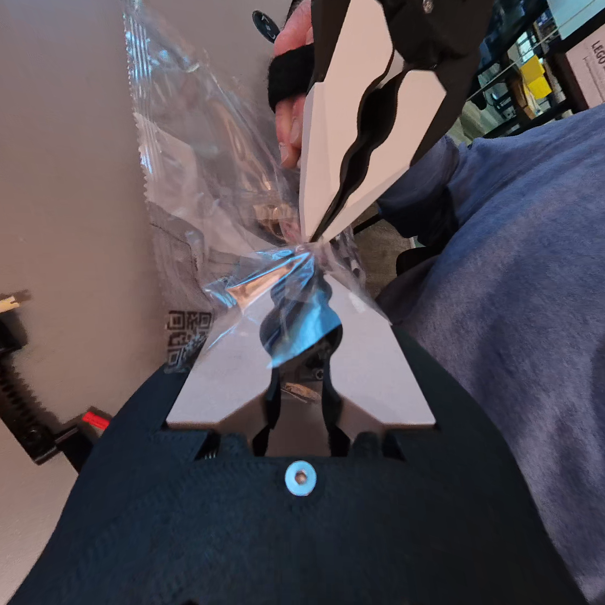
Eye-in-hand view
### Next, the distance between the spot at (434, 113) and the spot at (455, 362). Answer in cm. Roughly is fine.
roughly 17 cm

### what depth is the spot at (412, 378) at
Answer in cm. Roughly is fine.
roughly 7 cm

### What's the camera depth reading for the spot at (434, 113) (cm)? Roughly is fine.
roughly 13 cm

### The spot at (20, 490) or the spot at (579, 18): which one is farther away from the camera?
the spot at (579, 18)

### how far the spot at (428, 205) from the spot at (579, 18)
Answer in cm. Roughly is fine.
roughly 174 cm

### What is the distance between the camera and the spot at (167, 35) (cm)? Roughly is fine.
roughly 19 cm

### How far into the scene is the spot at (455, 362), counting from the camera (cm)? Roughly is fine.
roughly 20 cm

